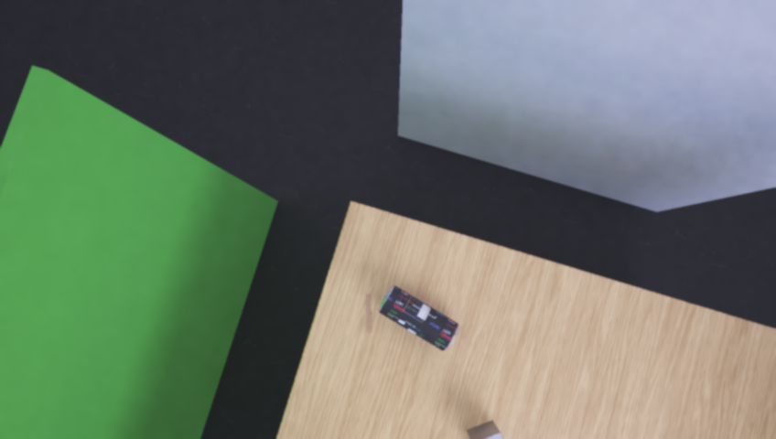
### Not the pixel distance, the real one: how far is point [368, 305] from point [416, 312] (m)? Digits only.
0.095

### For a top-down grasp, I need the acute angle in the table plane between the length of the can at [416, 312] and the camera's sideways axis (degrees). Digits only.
31

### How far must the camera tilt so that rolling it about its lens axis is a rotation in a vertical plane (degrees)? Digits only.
85

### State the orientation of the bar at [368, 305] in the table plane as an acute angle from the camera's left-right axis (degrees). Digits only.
88

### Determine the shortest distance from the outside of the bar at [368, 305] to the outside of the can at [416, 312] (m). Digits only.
0.016

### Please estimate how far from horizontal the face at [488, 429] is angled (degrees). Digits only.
90

